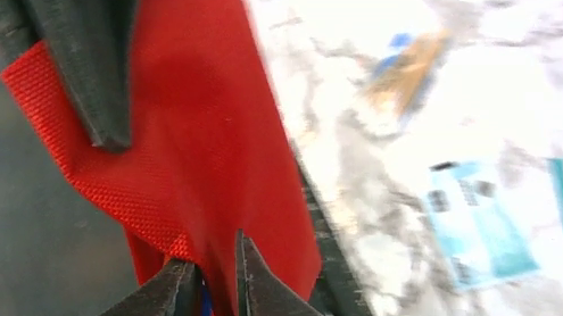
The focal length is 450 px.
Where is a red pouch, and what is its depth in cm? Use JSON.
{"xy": [184, 60], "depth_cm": 15.3}
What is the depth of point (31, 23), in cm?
9.8
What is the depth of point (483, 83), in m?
0.353
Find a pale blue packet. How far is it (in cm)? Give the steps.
Pixel: (486, 248)
Opposite edges: (455, 165), (498, 282)
Size in the image = √((498 - 455)² + (282 - 165)²) = 125 px
Actual size ≈ 9.5 cm
Depth = focal length × actual size / size in the image = 450 × 9.5 / 125 = 34.2 cm
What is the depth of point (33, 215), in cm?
60.4
